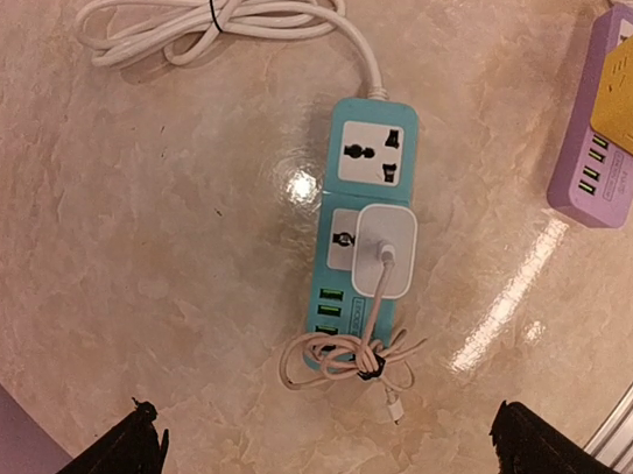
[request] With the camera turned upside down around its lens axis, which side of the pinkish adapter at <595, 176> would the white adapter at <385, 226> be on, right or left?
[reply] right
[request] Sliding the pinkish adapter at <595, 176> away from the white adapter at <385, 226>? Push it right or left, as the camera sees it?
[reply] right
